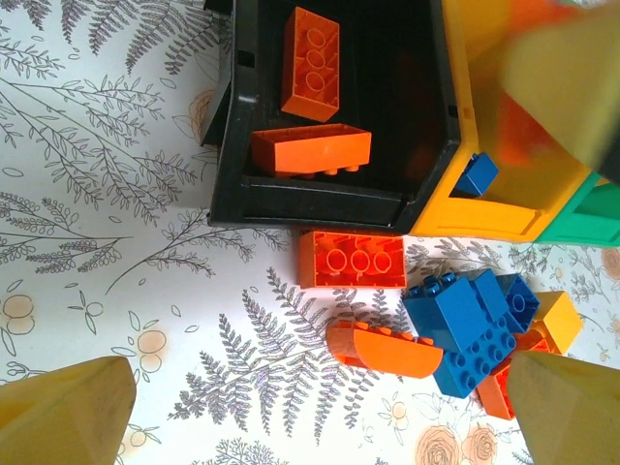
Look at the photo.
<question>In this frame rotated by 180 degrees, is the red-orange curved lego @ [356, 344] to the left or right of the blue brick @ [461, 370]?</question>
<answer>right</answer>
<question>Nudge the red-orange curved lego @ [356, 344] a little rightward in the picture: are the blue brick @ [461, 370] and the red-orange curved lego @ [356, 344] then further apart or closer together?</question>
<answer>closer together</answer>
